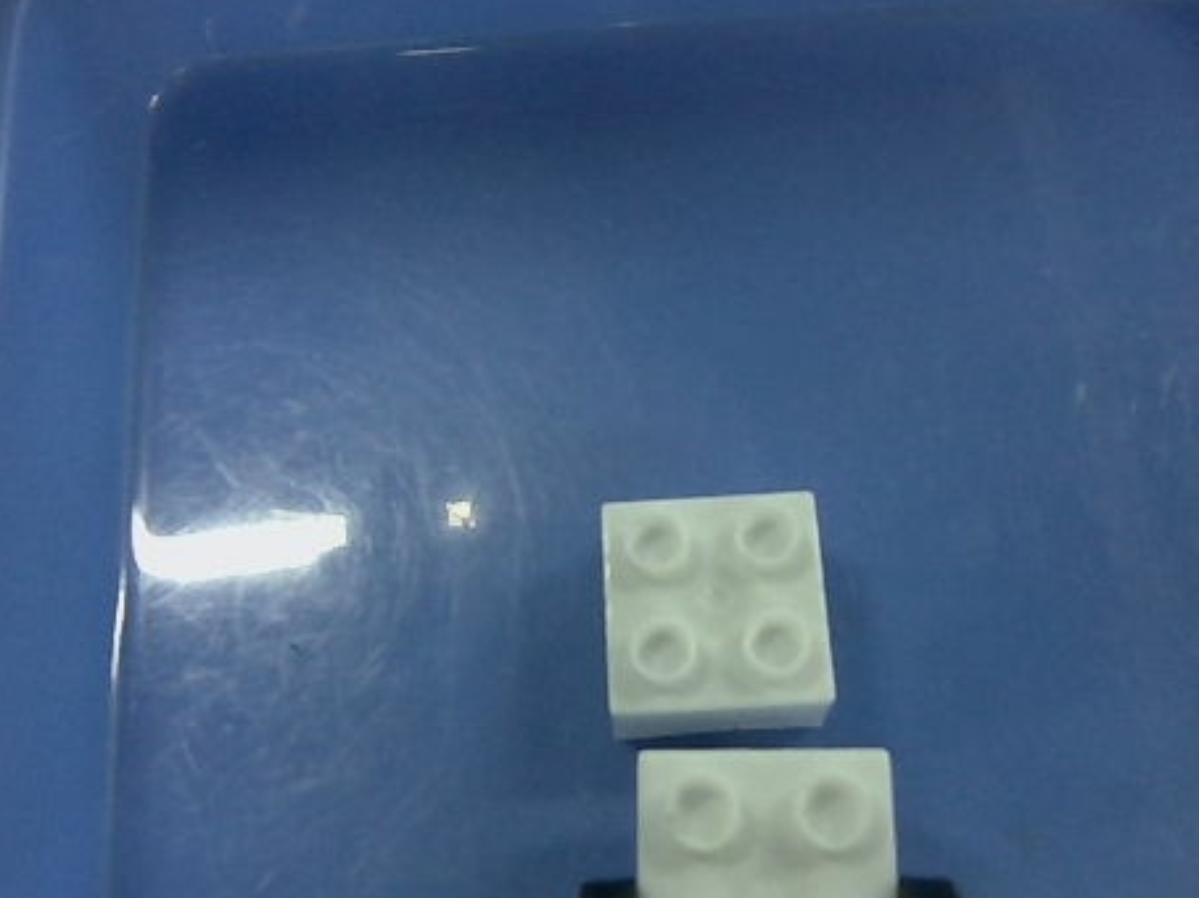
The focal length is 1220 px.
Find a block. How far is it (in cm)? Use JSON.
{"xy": [767, 878], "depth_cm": 15.2}
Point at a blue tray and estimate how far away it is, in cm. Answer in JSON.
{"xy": [368, 231], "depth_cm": 22.3}
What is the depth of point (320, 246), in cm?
22.2
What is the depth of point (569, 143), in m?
0.230
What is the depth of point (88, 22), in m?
0.216
